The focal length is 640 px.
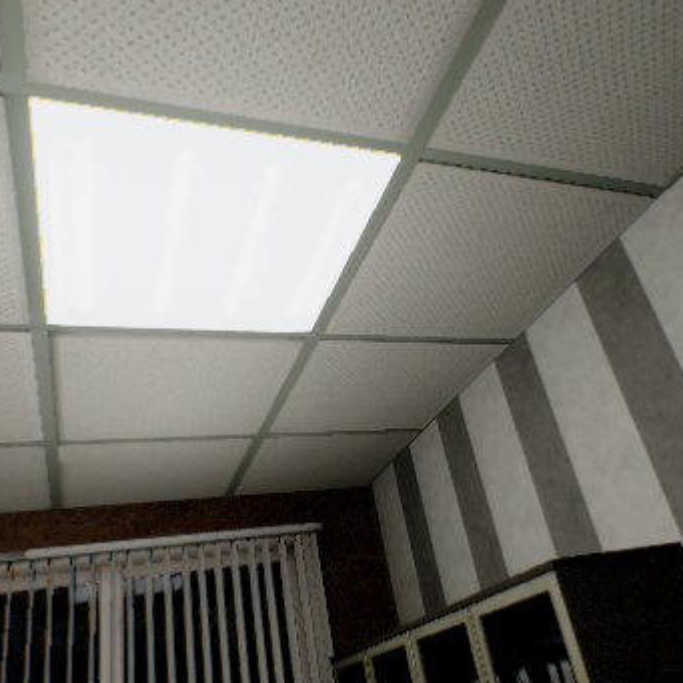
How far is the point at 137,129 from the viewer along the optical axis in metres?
1.63

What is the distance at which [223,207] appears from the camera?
1.91 metres

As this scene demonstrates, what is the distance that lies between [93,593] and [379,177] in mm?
2901

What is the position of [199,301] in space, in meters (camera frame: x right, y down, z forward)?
(-0.50, -0.14, 2.29)

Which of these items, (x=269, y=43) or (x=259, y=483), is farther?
(x=259, y=483)

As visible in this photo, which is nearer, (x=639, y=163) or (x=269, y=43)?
(x=269, y=43)

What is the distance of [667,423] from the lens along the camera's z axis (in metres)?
2.17

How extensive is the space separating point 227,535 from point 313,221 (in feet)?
8.41

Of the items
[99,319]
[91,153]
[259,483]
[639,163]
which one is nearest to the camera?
[91,153]

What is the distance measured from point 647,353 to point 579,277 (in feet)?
1.56

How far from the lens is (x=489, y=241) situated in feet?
7.44

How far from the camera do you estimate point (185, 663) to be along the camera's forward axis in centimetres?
380

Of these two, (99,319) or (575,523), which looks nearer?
(99,319)

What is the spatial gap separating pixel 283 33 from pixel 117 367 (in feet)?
5.15

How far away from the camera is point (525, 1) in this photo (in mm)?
1488

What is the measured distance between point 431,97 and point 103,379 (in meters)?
1.73

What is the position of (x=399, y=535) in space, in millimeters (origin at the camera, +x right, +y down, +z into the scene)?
(382, 1254, 4081)

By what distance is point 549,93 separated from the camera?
5.69 feet

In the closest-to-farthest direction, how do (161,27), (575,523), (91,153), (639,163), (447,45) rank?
(161,27)
(447,45)
(91,153)
(639,163)
(575,523)

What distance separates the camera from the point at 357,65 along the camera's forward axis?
61.7 inches

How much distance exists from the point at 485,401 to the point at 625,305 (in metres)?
1.02

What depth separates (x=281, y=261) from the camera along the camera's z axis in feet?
7.14

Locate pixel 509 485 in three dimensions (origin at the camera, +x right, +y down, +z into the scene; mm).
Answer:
(808, 690, 3003)
